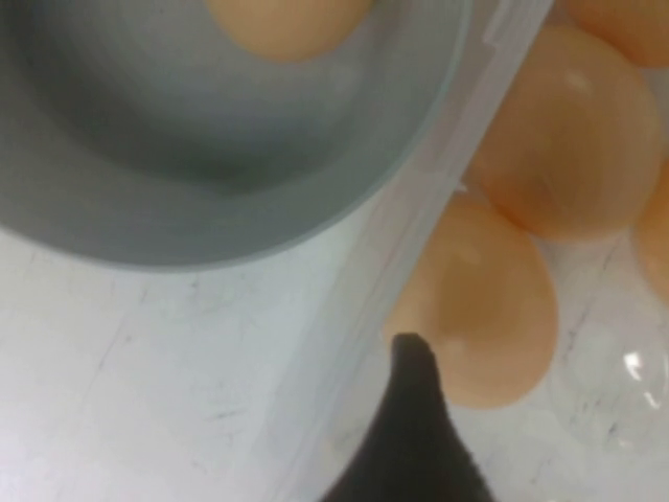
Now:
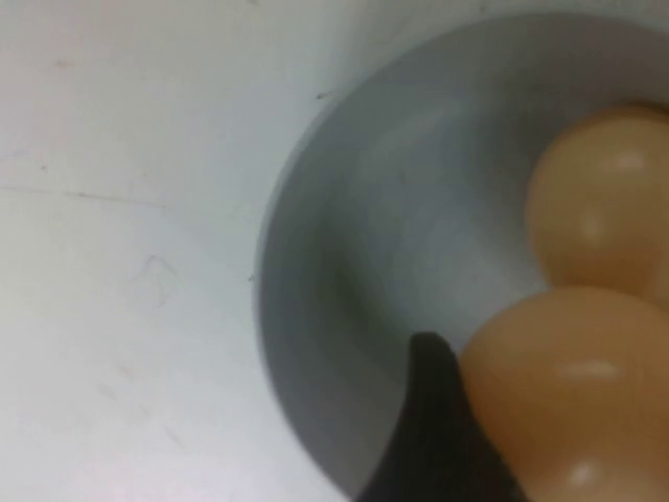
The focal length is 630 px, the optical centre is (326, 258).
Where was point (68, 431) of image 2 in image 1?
out of view
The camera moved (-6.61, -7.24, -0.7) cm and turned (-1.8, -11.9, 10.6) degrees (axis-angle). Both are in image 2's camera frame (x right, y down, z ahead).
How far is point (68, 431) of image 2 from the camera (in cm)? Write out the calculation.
Same point in image 1: out of view, so can't triangulate
Depth by eye ≈ 19.5 cm
